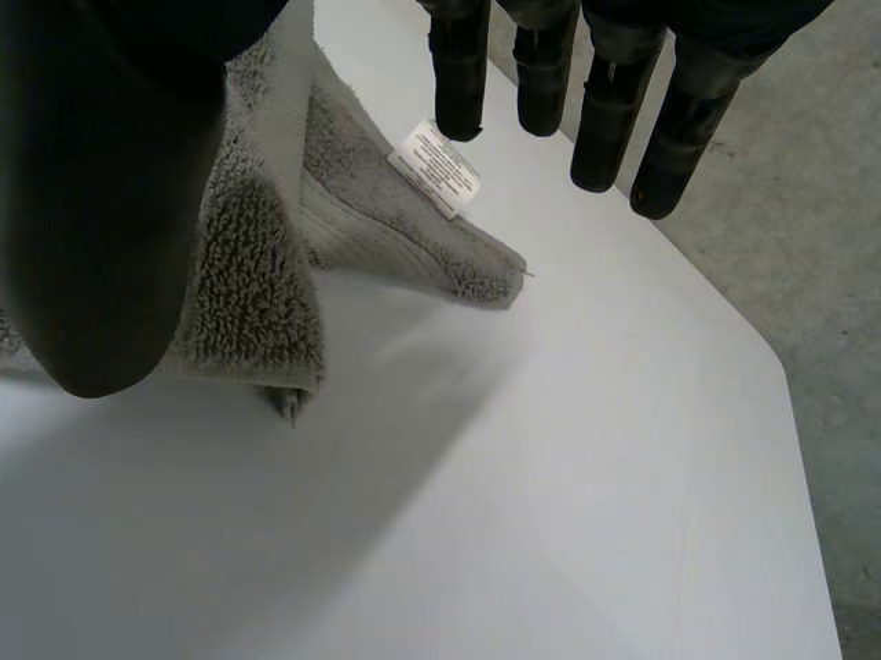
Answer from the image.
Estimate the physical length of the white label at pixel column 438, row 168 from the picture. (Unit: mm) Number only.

47

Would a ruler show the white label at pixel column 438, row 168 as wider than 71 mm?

no

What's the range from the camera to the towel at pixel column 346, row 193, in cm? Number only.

25.2

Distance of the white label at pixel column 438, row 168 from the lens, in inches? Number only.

11.2

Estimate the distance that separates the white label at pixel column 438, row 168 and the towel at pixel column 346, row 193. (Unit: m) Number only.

0.058

